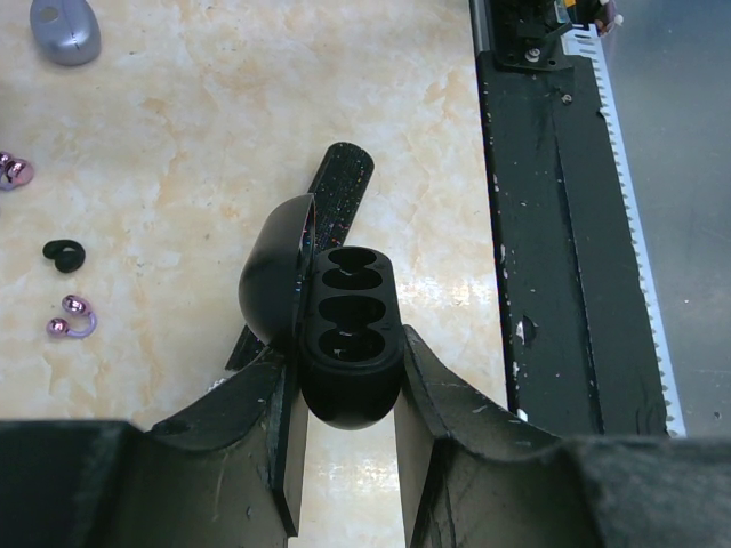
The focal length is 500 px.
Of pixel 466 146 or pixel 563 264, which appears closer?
pixel 563 264

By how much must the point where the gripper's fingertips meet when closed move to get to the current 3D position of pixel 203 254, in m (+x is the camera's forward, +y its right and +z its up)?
(0.205, -0.112, 0.034)

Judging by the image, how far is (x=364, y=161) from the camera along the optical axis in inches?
14.42

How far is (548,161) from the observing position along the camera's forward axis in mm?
436

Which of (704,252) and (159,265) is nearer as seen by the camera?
(159,265)

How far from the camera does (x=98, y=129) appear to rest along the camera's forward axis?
37.4cm

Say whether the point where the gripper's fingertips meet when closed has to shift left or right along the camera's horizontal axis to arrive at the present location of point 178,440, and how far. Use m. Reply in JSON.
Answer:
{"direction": "left", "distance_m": 0.020}

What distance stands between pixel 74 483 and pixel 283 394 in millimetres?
65

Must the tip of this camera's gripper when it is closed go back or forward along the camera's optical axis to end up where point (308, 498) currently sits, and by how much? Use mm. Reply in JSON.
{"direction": "forward", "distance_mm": 159}

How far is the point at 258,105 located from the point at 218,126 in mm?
39

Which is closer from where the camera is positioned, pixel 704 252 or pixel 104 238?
pixel 104 238

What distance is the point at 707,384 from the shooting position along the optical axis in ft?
1.249

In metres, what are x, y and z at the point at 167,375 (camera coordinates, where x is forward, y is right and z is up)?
(0.320, -0.131, -0.067)

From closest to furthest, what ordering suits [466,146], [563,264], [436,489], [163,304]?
[436,489], [163,304], [563,264], [466,146]

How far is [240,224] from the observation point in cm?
36.7

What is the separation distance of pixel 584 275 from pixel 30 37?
1.613 feet

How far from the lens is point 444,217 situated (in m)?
0.400

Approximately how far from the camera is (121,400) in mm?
309

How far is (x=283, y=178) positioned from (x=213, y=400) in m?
0.318

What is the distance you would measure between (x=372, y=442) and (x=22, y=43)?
16.49 inches

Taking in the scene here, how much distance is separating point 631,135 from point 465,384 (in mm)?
453

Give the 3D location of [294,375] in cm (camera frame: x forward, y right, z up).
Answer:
(10.7, -1.6, -2.2)

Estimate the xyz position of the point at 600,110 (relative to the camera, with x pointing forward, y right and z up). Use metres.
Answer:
(0.465, 0.219, 0.153)

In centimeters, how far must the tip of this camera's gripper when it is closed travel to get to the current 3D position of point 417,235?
25.0

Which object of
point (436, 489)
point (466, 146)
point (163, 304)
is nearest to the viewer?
point (436, 489)

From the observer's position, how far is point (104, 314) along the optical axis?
326mm

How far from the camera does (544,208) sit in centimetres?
41.8
